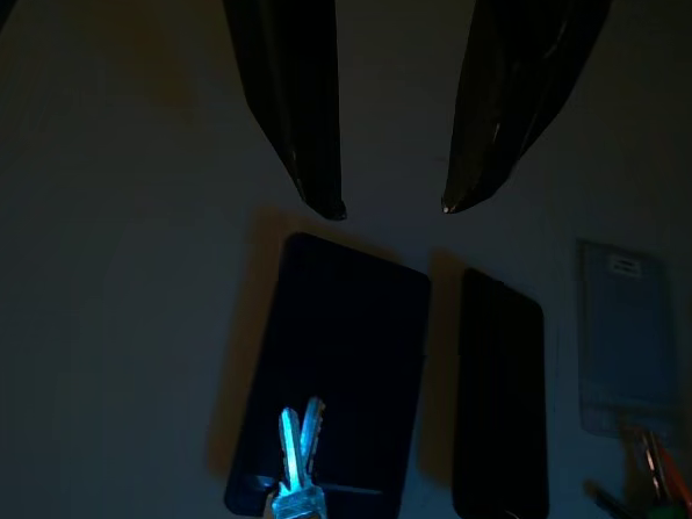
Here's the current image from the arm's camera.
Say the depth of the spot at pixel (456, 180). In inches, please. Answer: 3.6 in
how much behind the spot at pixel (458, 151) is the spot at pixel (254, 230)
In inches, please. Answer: 4.5 in
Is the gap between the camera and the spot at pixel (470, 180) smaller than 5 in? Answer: yes
